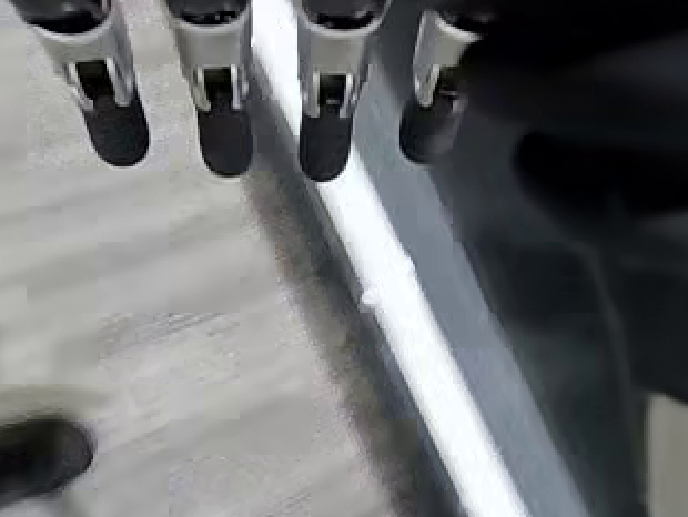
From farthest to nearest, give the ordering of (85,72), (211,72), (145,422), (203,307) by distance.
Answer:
(203,307)
(145,422)
(211,72)
(85,72)

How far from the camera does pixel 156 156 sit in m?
0.651

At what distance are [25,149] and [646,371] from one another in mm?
627

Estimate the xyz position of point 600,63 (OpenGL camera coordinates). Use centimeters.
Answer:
(2.0, 1.5, -5.5)

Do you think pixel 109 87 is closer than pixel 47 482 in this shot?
Yes

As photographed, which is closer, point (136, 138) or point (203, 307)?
point (136, 138)

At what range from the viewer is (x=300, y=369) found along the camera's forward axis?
65.8 cm

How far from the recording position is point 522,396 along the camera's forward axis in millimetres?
574

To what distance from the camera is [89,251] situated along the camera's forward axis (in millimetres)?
601

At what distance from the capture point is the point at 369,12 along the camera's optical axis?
4.97 inches

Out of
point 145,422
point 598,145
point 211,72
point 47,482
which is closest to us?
point 598,145

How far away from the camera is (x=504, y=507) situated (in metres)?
0.537

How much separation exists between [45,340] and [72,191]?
13.3 centimetres

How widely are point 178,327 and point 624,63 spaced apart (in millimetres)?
593

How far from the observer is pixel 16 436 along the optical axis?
20.88 inches

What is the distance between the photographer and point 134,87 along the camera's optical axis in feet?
0.502

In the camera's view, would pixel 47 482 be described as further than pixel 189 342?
No

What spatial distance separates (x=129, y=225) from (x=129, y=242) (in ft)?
0.054

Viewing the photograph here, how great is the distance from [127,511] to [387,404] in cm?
26.6

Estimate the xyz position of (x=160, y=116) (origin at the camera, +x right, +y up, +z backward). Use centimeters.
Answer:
(-17.2, 13.2, -66.2)

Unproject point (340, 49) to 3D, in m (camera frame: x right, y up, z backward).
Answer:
(-0.001, 0.041, -0.140)

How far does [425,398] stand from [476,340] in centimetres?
6.5

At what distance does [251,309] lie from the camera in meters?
0.652
